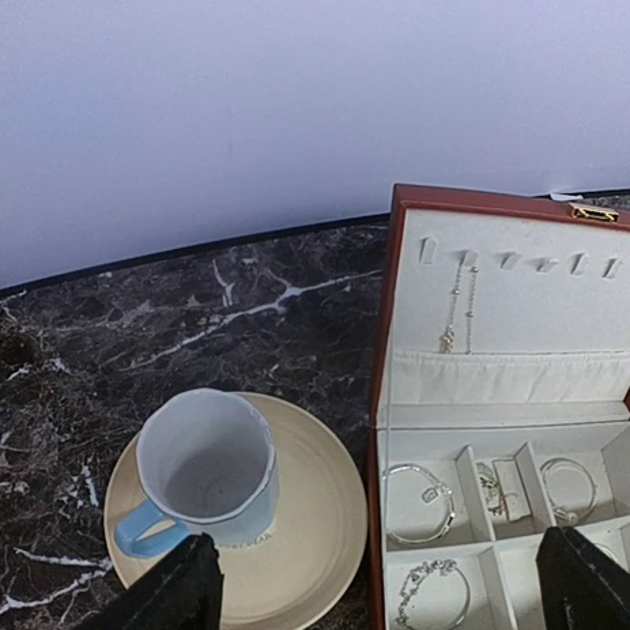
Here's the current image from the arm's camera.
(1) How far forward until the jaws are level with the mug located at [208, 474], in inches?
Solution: 6.9
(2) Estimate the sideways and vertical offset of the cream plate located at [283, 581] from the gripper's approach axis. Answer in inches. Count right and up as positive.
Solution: [-2.6, -8.3]
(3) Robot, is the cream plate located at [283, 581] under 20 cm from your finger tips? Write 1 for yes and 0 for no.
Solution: 0
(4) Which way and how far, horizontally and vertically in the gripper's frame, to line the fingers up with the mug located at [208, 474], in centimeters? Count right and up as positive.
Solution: [-12.1, -14.7]
